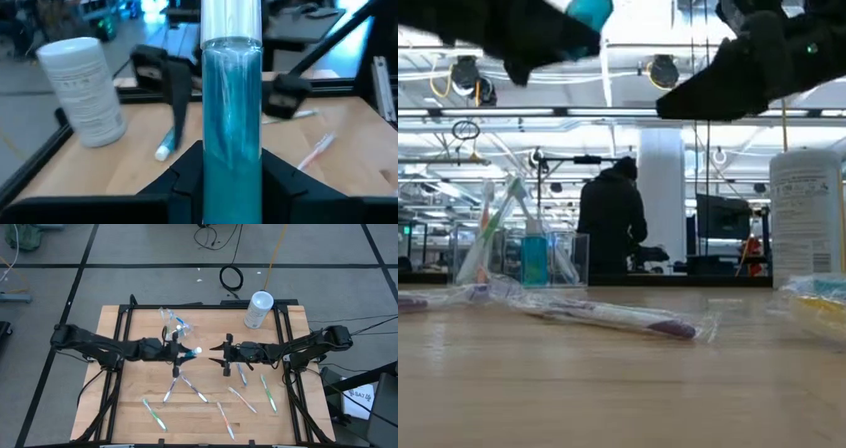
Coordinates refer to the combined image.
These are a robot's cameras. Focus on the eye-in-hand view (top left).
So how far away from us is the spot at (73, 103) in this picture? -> The depth is 43 cm.
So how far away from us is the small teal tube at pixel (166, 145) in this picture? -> The depth is 44 cm.
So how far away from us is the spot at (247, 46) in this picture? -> The depth is 8 cm.
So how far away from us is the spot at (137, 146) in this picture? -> The depth is 48 cm.
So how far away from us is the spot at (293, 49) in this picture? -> The depth is 84 cm.
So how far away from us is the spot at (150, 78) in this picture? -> The depth is 26 cm.
